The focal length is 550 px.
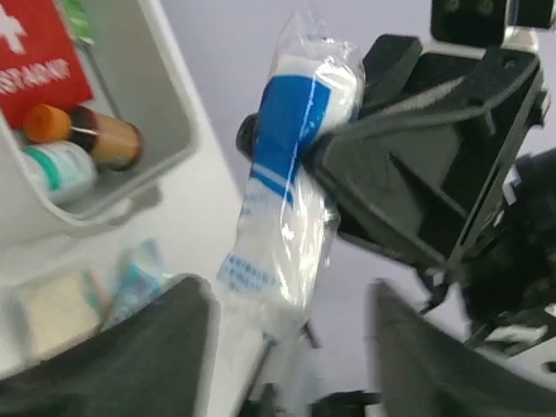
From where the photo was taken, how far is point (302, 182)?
16.8 centimetres

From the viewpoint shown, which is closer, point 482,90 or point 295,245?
point 295,245

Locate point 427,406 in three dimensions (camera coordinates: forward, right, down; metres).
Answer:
(0.072, 0.020, 0.027)

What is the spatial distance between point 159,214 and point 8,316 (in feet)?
0.777

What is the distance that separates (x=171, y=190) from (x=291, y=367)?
1.124 feet

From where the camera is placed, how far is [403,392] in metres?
0.091

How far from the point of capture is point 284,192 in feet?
0.543

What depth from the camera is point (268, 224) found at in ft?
0.554

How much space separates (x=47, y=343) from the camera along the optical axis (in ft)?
1.243

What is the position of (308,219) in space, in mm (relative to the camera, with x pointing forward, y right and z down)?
(171, 10, 3)

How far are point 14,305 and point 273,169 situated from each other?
0.285 metres

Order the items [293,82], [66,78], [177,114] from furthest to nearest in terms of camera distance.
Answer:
1. [177,114]
2. [66,78]
3. [293,82]

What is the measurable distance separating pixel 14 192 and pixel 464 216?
9.59 inches

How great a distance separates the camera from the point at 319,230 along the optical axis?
17.5 cm

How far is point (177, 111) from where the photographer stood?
0.534 m

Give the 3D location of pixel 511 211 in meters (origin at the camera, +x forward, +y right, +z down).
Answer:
(0.286, 0.125, 0.002)

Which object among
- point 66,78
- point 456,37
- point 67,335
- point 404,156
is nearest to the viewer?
point 404,156

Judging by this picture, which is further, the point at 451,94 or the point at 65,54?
the point at 65,54

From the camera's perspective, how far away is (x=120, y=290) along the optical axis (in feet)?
1.574

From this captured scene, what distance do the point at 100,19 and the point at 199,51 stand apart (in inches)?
11.53

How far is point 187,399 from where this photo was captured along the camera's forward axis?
0.122 meters

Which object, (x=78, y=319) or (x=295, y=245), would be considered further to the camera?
(x=78, y=319)
